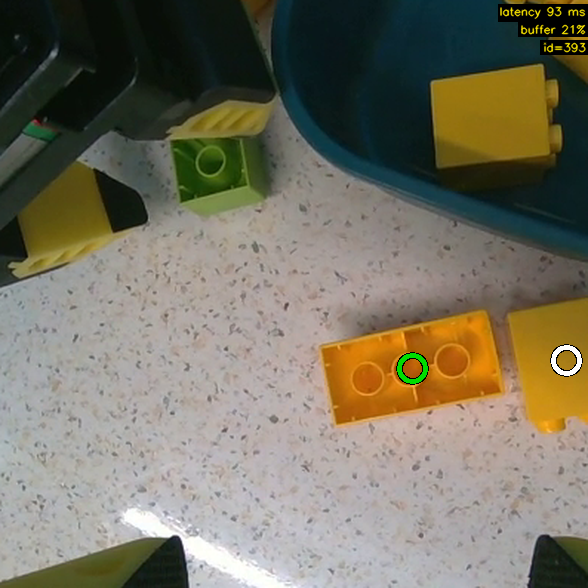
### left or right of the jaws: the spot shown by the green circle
right

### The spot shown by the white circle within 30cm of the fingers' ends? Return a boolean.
true

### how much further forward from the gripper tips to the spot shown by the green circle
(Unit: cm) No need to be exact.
12

